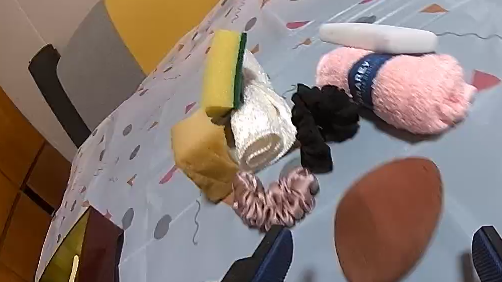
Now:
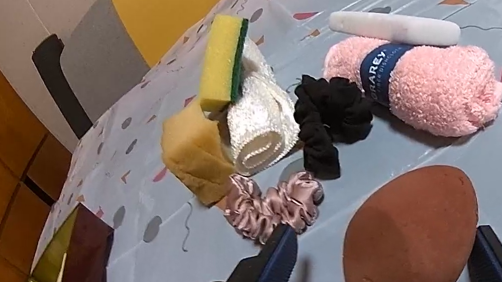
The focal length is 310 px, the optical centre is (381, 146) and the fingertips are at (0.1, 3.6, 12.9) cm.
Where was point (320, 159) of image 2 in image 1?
[315, 156]
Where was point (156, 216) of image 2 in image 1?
[165, 215]
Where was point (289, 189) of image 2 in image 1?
[289, 183]
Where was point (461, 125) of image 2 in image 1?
[434, 123]
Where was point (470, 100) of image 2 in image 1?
[441, 102]
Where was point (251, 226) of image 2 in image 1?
[257, 215]
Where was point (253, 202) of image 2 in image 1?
[258, 195]
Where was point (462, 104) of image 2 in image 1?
[433, 106]
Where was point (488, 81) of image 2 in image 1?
[457, 84]
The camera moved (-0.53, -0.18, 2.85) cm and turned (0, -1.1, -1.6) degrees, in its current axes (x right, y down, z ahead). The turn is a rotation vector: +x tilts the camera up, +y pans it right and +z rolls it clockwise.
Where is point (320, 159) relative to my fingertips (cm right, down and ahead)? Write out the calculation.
In image 1: (315, 156)
Lens distortion: small
Corrected for the turn = (315, 156) rotated by (0, 1.1, 1.6) degrees = (321, 154)
Disparity in y = 154 - 159 = -5 px, too small to triangulate
Depth by eye ≈ 16.9 cm
Right of the camera = (x - centre x) * depth / focal length = (320 - 381) * 16.9 / 310 = -3.3 cm
Down from the camera = (y - centre y) * depth / focal length = (159 - 146) * 16.9 / 310 = 0.7 cm
From the fingertips = (right, down, depth) - fingertips = (-3.3, 0.7, 16.9) - (0.1, 3.6, 12.9) = (-3.4, -2.9, 4.0) cm
Would closing now pinch that exact spot? no
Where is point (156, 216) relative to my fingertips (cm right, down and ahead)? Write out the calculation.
In image 1: (165, 215)
Lens distortion: too large to triangulate
Depth by eye ≈ 22.8 cm
Right of the camera ≈ -21.0 cm
Down from the camera ≈ 6.5 cm
From the fingertips = (right, down, depth) - fingertips = (-21.0, 6.5, 22.8) - (0.1, 3.6, 12.9) = (-21.1, 2.9, 9.9) cm
Would closing now pinch that exact spot? no
